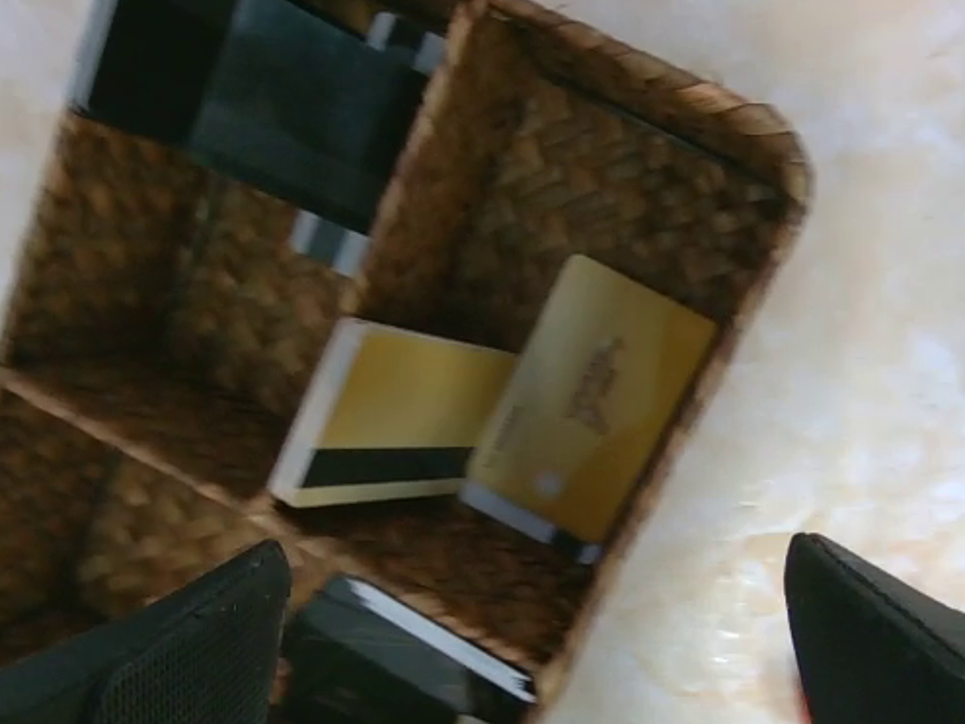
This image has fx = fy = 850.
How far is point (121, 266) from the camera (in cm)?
28.0
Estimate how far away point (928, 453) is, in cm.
27.8
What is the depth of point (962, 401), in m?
0.274
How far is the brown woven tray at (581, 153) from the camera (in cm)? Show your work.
Actual span ≈ 20.7 cm
Edge pixels: (16, 279), (664, 468)
Apparent span = √((664 − 16)² + (468 − 279)²) = 675 px
Depth = focal length × actual span ÷ apparent span = 850 × 20.7 ÷ 675 = 26.1 cm
